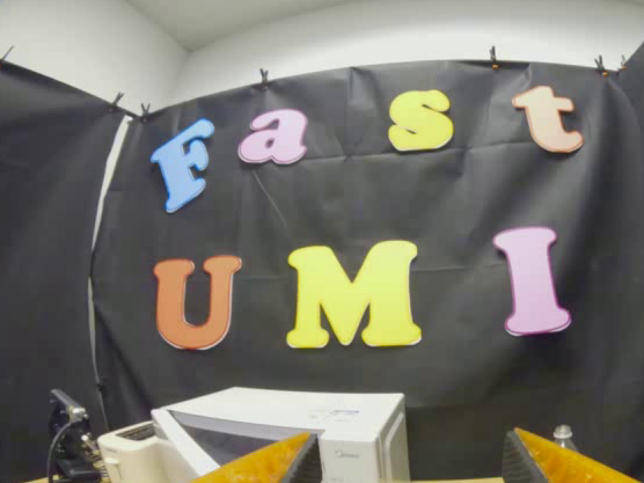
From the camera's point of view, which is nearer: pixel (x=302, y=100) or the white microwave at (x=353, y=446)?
the white microwave at (x=353, y=446)
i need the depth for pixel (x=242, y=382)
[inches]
37.2 inches
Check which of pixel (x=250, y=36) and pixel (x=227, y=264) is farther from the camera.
pixel (x=250, y=36)
